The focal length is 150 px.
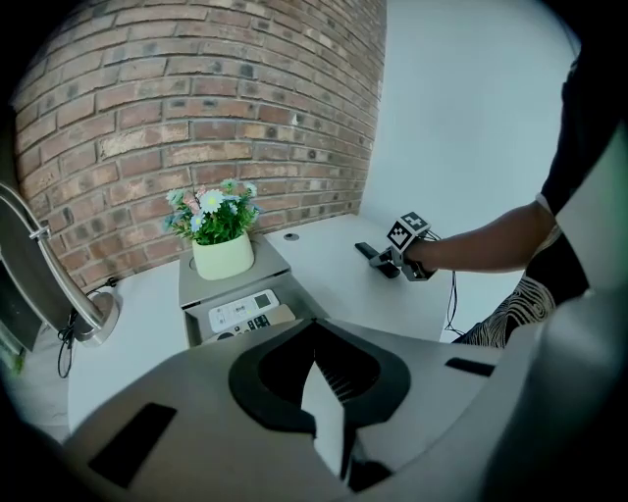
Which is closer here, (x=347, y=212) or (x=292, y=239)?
(x=292, y=239)

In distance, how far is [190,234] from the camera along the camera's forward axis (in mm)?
234

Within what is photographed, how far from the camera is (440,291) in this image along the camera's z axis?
1.230 feet

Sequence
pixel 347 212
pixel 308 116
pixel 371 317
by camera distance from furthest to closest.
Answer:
pixel 347 212
pixel 308 116
pixel 371 317

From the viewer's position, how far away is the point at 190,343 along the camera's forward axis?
6.68 inches

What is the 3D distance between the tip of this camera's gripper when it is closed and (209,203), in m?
0.20

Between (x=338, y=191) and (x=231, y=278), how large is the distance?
62.5cm

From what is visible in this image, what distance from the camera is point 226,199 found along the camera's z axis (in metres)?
0.24

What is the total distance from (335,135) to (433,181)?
506 millimetres

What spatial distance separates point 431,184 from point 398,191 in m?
0.17

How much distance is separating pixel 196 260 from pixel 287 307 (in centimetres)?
20.1

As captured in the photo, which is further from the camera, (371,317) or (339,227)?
(339,227)

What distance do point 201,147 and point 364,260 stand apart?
1.890ft

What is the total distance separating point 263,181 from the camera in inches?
17.55

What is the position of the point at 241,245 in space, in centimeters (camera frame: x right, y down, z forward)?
(-13.9, -0.6, 27.8)

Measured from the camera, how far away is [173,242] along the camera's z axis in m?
0.34

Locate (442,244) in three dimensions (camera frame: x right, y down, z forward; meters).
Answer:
(0.267, -0.008, 0.247)

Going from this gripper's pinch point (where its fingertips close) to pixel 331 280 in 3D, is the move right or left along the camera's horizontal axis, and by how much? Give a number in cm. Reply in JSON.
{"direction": "right", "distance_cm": 4.2}

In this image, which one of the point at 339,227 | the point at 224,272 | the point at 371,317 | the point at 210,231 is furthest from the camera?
the point at 339,227

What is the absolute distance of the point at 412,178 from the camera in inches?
24.69

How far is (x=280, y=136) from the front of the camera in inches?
15.72

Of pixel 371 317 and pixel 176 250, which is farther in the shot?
pixel 176 250

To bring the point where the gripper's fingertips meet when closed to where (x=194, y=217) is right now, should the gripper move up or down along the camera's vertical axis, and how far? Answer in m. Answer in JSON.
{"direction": "up", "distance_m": 0.103}

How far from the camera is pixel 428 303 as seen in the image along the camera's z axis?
33.4cm

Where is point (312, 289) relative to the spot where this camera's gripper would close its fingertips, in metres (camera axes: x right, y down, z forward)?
(-0.007, 0.046, 0.239)

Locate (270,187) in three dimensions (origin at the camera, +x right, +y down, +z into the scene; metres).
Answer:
(-0.140, -0.206, 0.471)

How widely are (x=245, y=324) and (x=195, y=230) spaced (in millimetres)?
174
